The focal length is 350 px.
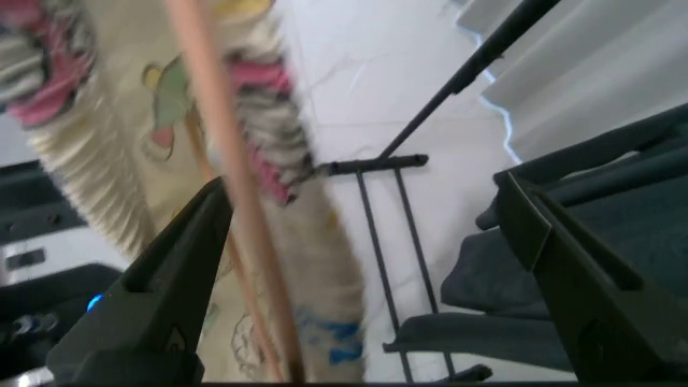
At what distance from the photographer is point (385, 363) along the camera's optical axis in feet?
3.308

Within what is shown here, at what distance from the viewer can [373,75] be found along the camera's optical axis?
1.301 metres

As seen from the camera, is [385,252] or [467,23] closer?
[385,252]

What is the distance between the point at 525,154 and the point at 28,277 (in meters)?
1.482

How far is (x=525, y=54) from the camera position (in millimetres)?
1270

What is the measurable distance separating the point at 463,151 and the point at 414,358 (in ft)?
2.516

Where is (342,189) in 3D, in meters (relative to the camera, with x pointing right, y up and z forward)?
(0.000, 0.015, 1.126)

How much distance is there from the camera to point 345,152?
46.09 inches

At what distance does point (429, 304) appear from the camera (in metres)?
1.094

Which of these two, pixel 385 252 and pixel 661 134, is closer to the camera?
pixel 661 134

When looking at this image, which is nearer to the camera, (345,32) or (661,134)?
(661,134)

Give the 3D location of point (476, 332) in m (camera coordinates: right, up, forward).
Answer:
(0.210, -0.217, 0.537)

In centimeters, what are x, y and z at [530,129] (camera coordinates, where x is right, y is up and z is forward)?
(72.6, 25.0, 132.6)

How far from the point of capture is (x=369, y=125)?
4.041 feet

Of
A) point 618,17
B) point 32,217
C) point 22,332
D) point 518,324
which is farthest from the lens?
point 618,17

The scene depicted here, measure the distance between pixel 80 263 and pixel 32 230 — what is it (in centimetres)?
5.9

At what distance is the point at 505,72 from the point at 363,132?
0.640 m

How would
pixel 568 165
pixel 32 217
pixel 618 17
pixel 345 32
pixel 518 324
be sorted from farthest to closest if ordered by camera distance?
pixel 345 32 > pixel 618 17 > pixel 568 165 > pixel 518 324 > pixel 32 217

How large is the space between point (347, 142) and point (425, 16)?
737mm

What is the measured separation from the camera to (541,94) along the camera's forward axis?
1284mm

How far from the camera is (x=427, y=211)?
120.1 cm

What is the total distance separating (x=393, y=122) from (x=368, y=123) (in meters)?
0.104

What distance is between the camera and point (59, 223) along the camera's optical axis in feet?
1.001
